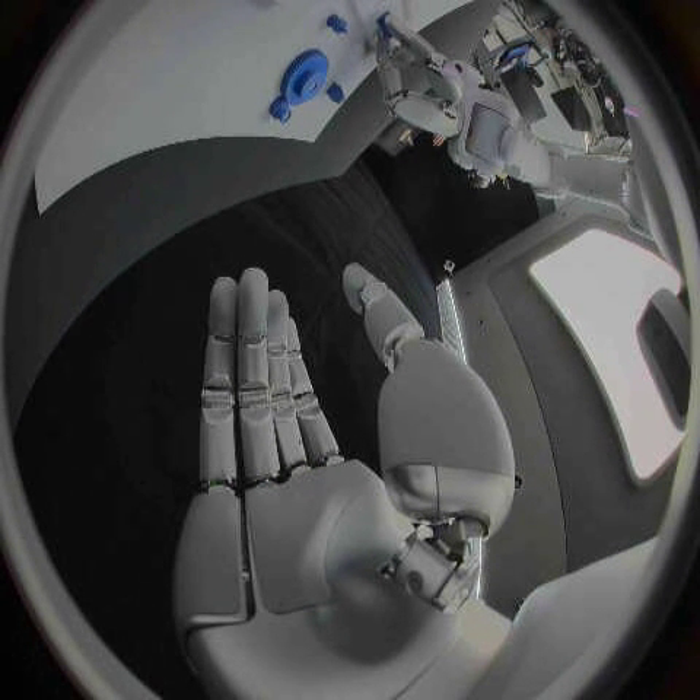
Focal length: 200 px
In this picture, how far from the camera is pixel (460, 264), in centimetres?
231.3 centimetres
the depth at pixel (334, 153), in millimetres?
434 millimetres
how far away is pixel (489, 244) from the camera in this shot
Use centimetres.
199.2 centimetres
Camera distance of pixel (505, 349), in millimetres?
1458 millimetres
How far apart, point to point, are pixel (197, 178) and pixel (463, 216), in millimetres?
2611 millimetres
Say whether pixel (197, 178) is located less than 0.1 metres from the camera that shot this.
nope
